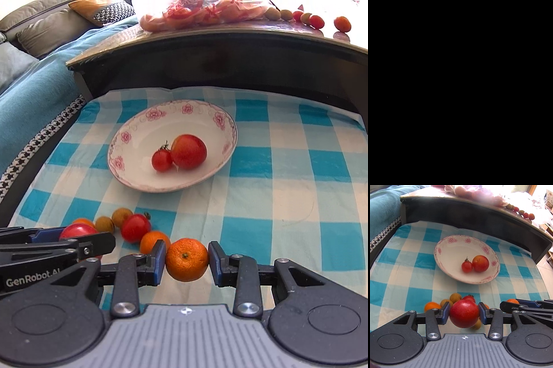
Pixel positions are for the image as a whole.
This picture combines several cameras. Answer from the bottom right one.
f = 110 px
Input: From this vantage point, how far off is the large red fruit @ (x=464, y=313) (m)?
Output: 0.123 metres
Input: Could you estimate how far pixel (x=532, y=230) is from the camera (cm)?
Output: 31.4 centimetres
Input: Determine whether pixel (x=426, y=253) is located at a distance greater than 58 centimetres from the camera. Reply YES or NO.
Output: NO
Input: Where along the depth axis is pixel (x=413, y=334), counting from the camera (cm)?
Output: 5.5 centimetres
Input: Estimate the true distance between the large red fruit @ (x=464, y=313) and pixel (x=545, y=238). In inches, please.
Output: 18.5 inches
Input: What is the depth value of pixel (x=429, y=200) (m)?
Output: 0.241 metres
